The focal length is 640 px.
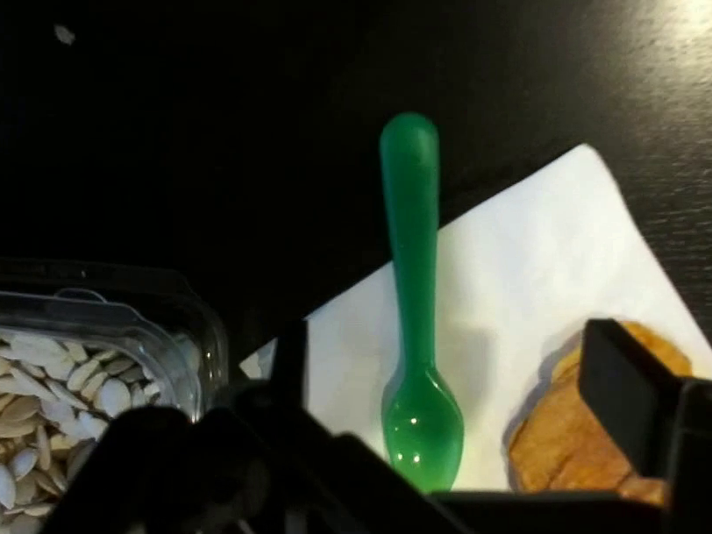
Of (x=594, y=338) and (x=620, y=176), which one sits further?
(x=620, y=176)

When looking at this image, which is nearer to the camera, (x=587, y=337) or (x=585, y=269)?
(x=587, y=337)

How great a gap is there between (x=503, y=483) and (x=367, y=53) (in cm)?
18.9

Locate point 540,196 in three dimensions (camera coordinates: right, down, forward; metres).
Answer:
(0.071, -0.027, 0.251)

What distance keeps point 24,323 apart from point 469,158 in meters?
0.174

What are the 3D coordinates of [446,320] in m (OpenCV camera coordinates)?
(0.037, 0.022, 0.267)

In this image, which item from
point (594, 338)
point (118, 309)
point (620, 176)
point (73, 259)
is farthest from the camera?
point (73, 259)

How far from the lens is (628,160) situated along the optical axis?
24.5 centimetres

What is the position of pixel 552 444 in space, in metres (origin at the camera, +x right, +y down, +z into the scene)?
(0.080, 0.072, 0.263)

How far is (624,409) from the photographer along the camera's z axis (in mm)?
142

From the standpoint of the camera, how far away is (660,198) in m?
0.247

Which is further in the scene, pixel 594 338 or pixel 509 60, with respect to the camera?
pixel 509 60

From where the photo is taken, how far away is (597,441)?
0.260 meters

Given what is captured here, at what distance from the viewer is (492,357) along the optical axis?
268mm

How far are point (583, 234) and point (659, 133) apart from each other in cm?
4.5

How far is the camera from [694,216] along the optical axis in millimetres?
248

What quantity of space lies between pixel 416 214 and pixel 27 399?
6.99 inches

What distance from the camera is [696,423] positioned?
11.1 cm

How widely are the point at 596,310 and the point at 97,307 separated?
0.621ft

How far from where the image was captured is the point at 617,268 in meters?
0.254

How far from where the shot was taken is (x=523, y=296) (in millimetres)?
261

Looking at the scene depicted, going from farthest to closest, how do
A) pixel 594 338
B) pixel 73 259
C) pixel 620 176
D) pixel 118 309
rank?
pixel 73 259, pixel 620 176, pixel 118 309, pixel 594 338

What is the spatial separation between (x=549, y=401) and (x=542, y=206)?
0.078 metres
